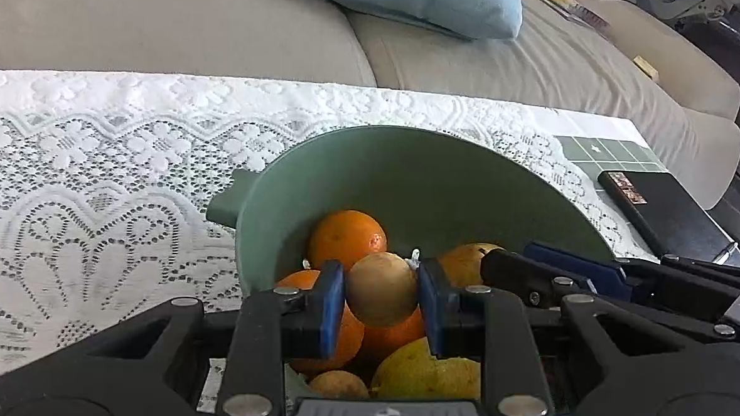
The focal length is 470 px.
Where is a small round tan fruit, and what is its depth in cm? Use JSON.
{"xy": [382, 279], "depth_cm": 14.2}
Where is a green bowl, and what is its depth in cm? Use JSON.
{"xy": [438, 191], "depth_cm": 29.4}
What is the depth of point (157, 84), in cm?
38.7
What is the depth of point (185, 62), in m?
0.444
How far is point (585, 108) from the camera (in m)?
0.681
